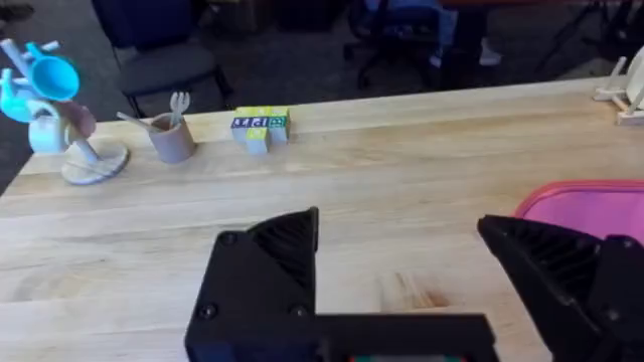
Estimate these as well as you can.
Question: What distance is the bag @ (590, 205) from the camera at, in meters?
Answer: The depth is 0.37 meters.

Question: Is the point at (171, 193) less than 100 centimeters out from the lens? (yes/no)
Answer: Yes.

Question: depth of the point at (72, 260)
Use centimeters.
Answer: About 45 centimeters from the camera.

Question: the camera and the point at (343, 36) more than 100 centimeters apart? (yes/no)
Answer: Yes.

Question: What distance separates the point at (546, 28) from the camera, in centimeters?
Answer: Somewhere near 241 centimeters.

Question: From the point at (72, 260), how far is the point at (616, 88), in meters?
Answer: I'd say 0.82 meters.

